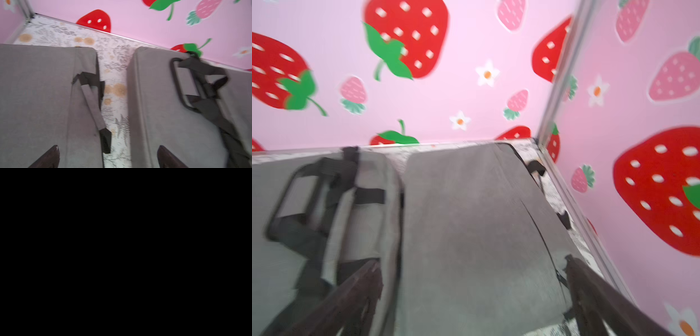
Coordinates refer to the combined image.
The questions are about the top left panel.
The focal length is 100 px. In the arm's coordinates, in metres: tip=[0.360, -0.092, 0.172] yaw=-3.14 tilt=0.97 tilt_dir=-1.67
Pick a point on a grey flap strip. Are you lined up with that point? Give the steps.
Grey flap strip: at (92, 106)
Spot straight below the gripper: (102, 146)
Offset right in the picture ≈ -0.028 m
Offset up in the picture ≈ 0.076 m
Picture right, in the arm's axes = (cos(yaw), sin(yaw)) = (cos(-3.14), sin(-3.14)) = (-1.000, -0.002)
Picture up, in the arm's axes = (-sin(yaw), cos(yaw)) = (0.002, -1.000)
Move = offset right * picture right + offset up * picture up = -0.028 * (-1.000, -0.002) + 0.076 * (0.002, -1.000) = (0.028, -0.076) m
Target = tip + move = (0.360, -0.092) + (0.028, -0.076) = (0.388, -0.168) m
Length of the move = sqrt(0.028^2 + (-0.076)^2) = 0.081 m
Lined up (within 0.02 m)? 0.081 >= 0.02, so no
